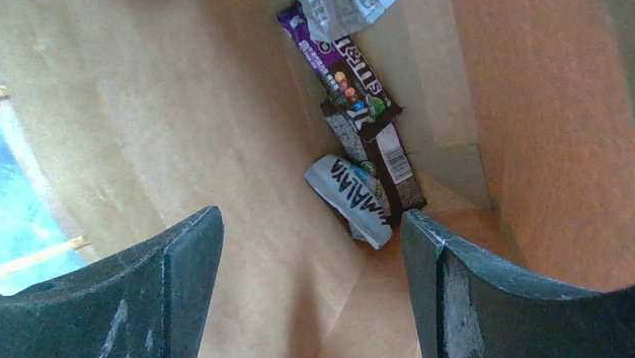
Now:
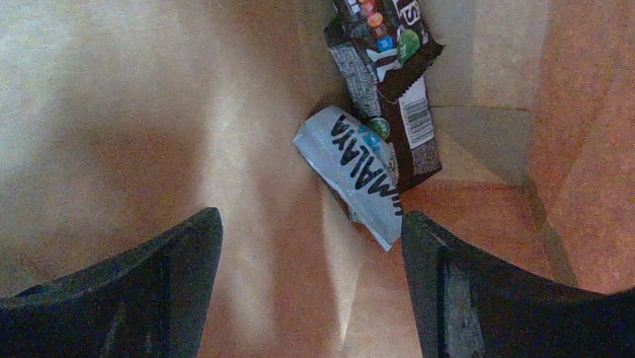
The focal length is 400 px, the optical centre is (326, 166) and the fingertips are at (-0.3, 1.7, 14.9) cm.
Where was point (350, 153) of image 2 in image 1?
[345, 183]
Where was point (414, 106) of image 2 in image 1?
[393, 153]
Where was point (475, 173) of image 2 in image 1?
[453, 203]
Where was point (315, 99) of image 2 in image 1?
[318, 151]
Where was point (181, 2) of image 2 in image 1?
[228, 87]
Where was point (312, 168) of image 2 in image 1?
[318, 195]
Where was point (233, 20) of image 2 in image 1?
[258, 96]
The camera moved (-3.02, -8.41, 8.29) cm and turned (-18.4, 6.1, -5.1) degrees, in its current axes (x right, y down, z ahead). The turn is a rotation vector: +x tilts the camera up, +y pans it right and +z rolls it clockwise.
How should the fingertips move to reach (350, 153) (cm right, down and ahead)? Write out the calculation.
Same point in image 1: (345, 183)
Lens distortion: small
Corrected for the turn = (345, 183) rotated by (18.4, -6.1, 5.1) degrees = (306, 51)
Parallax in y = 51 - 153 = -102 px
Pixels from centre = 51 - 166 = -115 px
Depth = (focal length * move down - pixels from centre * move ahead) / parallax = (400 * (-8.41) - (-115) * 8.29) / (-102) = (-3364 - (-953.35)) / (-102) = -2410.65 / (-102) = 23.6 cm
Right of the camera = (x - centre x) * depth / focal length = (350 - 326) * 23.6 / 400 = 1.4 cm
Down from the camera = (y - centre y) * depth / focal length = (153 - 166) * 23.6 / 400 = -0.8 cm
From the fingertips = (right, down, depth) - fingertips = (1.4, -0.8, 23.6) - (-0.3, 1.7, 14.9) = (1.7, -2.5, 8.7) cm
Is that point where the fingertips would close? no
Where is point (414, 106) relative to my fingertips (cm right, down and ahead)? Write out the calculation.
Same point in image 1: (393, 153)
Lens distortion: small
Corrected for the turn = (393, 153) rotated by (18.4, -6.1, 5.1) degrees = (359, 24)
Parallax in y = 24 - 106 = -82 px
Pixels from centre = 24 - 166 = -142 px
Depth = (focal length * move down - pixels from centre * move ahead) / parallax = (400 * (-8.41) - (-142) * 8.29) / (-82) = (-3364 - (-1177.18)) / (-82) = -2186.82 / (-82) = 26.7 cm
Right of the camera = (x - centre x) * depth / focal length = (414 - 326) * 26.7 / 400 = 5.9 cm
Down from the camera = (y - centre y) * depth / focal length = (106 - 166) * 26.7 / 400 = -4.0 cm
From the fingertips = (right, down, depth) - fingertips = (5.9, -4.0, 26.7) - (-0.3, 1.7, 14.9) = (6.2, -5.7, 11.8) cm
Is that point where the fingertips would close? no
